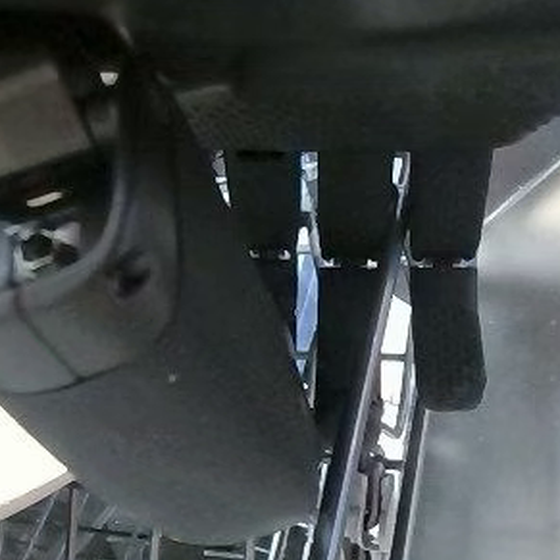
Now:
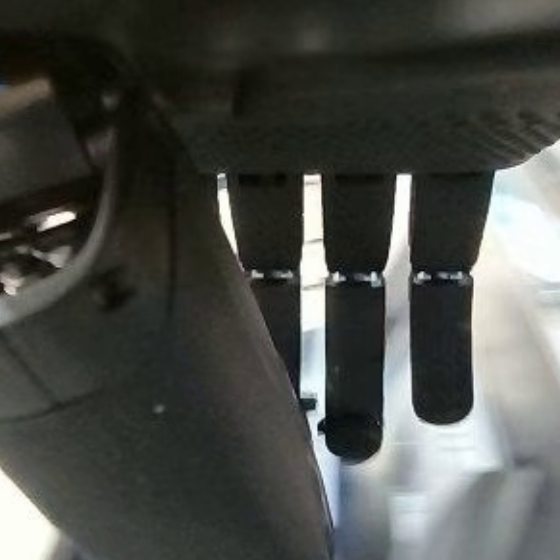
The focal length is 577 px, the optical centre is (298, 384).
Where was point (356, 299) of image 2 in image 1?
moved
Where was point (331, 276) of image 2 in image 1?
moved
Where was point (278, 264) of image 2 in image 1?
moved
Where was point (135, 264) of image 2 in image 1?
on the gripper
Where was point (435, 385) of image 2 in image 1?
moved
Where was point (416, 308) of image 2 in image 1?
moved
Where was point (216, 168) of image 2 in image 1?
on the gripper
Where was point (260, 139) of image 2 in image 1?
on the gripper
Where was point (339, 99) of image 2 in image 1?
on the gripper
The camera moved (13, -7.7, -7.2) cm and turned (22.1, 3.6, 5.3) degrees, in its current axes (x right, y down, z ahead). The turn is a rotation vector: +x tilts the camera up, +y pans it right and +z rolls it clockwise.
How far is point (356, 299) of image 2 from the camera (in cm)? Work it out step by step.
Same point in image 1: it moved, so can't triangulate
Estimated depth ≈ 13.9 cm
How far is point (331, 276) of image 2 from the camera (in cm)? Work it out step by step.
Same point in image 1: it moved, so can't triangulate
Estimated depth ≈ 14.2 cm
